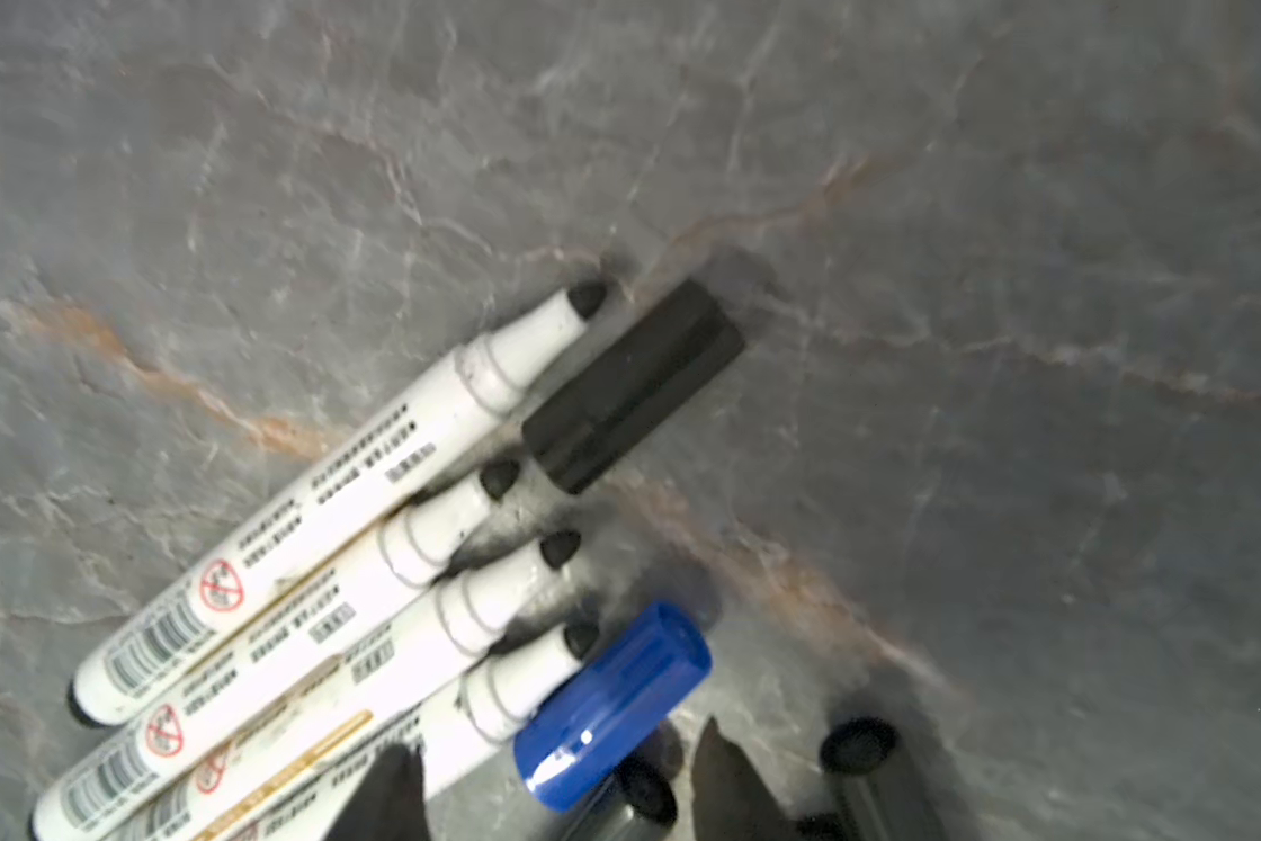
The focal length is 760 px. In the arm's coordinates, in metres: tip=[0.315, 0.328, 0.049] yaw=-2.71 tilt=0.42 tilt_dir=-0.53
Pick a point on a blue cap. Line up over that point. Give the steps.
Blue cap: at (614, 706)
Going straight down, the gripper lands at: (591, 668)
Gap right in the picture ≈ 0.005 m
Gap up in the picture ≈ -0.004 m
Picture right, in the arm's axes = (cos(yaw), sin(yaw)) = (cos(-2.71), sin(-2.71)) = (-0.908, -0.418)
Picture up, in the arm's axes = (-sin(yaw), cos(yaw)) = (0.418, -0.908)
Move = gap right × picture right + gap up × picture up = 0.005 × (-0.908, -0.418) + (-0.004) × (0.418, -0.908) = (-0.006, 0.002) m
New position = tip + move = (0.315, 0.328) + (-0.006, 0.002) = (0.309, 0.330) m
Length of the move = √((-0.006)² + 0.002²) = 0.006 m
Already lined up (within 0.02 m)? 0.006 < 0.02, so yes
